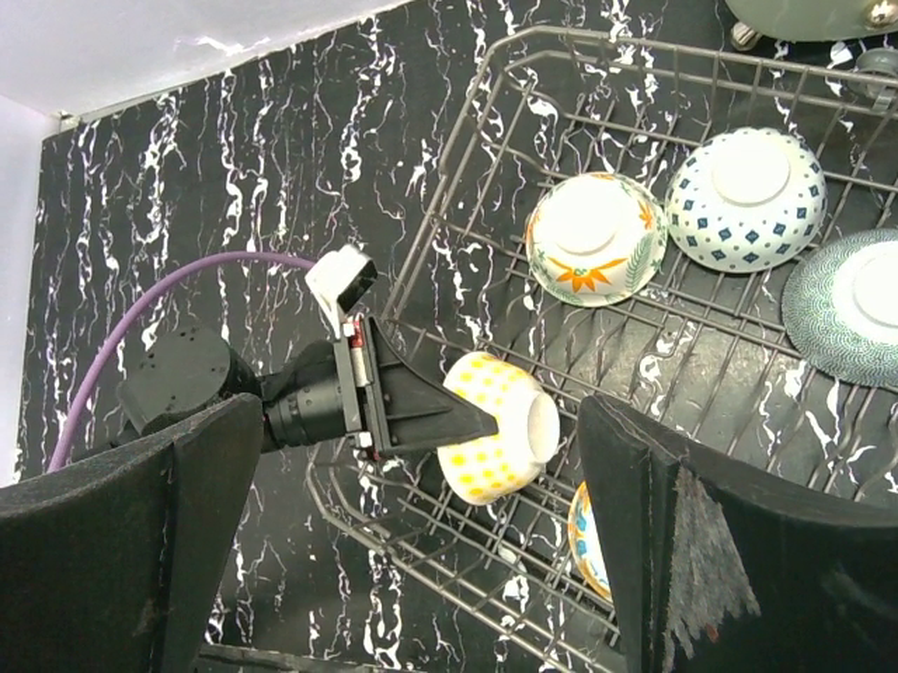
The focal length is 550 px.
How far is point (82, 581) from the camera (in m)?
0.073
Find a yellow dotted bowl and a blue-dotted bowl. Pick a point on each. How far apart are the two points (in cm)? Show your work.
Yellow dotted bowl: pixel (487, 468), depth ≈ 38.7 cm
Blue-dotted bowl: pixel (747, 196), depth ≈ 39.3 cm
Gap across the image ≈ 26.9 cm
Depth gap = 39.3 - 38.7 = 0.6 cm
Straight-line distance = √(gap across the image² + depth gap²) = √(26.9² + 0.6²) = 26.9 cm
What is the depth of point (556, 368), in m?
0.496
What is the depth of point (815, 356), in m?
0.405
